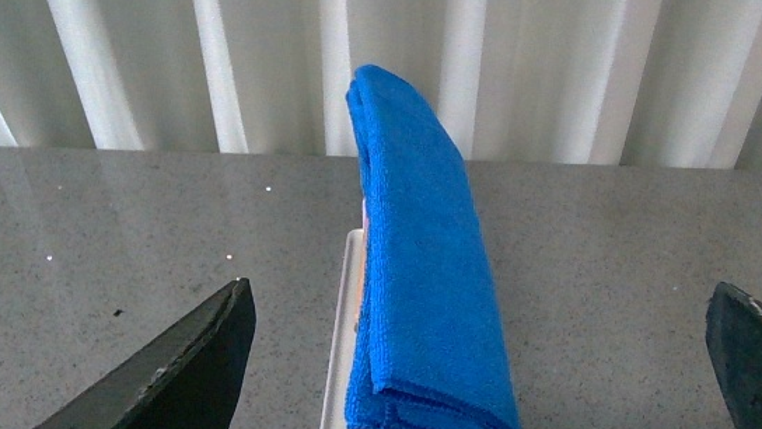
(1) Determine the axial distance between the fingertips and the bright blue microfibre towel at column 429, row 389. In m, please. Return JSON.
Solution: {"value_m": 0.105}
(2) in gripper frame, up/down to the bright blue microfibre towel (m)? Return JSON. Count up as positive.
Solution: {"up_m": -0.147}
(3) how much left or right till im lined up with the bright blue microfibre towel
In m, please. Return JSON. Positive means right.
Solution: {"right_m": -0.006}
